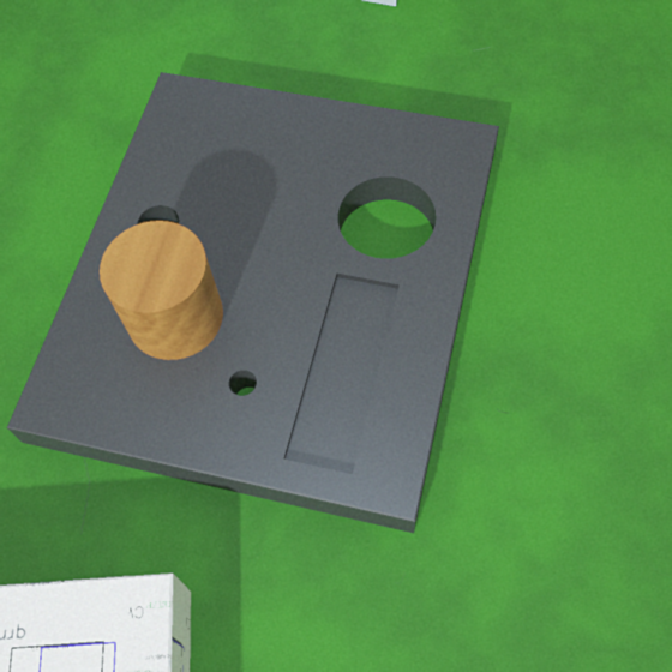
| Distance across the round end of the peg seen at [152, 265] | 1.4 inches |
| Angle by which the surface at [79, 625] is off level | 0 deg |
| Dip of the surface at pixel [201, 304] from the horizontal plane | 90 deg |
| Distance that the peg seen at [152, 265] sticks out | 1.4 inches |
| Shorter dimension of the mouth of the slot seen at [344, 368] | 0.9 inches |
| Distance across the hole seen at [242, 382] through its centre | 0.4 inches |
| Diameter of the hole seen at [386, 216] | 1.5 inches |
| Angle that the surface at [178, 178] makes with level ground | 0 deg |
